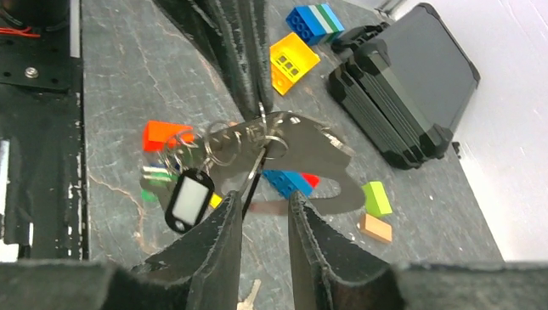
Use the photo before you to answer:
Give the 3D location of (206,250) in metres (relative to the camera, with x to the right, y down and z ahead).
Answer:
(-0.016, 0.022, 0.086)

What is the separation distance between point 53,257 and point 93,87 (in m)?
0.188

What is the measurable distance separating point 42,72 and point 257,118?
0.323 metres

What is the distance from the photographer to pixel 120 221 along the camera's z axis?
1.167 feet

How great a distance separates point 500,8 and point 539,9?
7.2 centimetres

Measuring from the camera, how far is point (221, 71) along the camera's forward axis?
0.162 m

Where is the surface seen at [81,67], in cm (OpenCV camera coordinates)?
(-21.6, -9.9, 40.9)

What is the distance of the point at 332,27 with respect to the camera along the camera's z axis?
2.187 feet

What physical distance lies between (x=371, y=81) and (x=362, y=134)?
0.099 meters

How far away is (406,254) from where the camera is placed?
0.549 m

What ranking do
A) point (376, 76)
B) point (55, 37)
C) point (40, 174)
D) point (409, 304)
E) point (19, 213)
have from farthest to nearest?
point (376, 76)
point (55, 37)
point (40, 174)
point (19, 213)
point (409, 304)

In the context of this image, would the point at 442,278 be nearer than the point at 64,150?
Yes

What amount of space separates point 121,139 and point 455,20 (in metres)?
0.760

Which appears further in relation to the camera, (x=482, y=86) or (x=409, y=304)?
(x=482, y=86)

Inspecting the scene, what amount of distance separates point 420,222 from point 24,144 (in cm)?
55.4

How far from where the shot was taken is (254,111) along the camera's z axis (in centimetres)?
15.4

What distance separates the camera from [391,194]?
59.4cm

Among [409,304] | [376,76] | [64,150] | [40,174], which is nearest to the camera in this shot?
[409,304]

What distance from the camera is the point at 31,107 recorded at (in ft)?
1.167

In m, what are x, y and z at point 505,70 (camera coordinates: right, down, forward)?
(0.461, -0.167, 0.730)

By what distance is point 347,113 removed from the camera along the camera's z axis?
2.057 ft

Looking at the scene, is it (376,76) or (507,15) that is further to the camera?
(507,15)

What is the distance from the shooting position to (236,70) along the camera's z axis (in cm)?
14.5
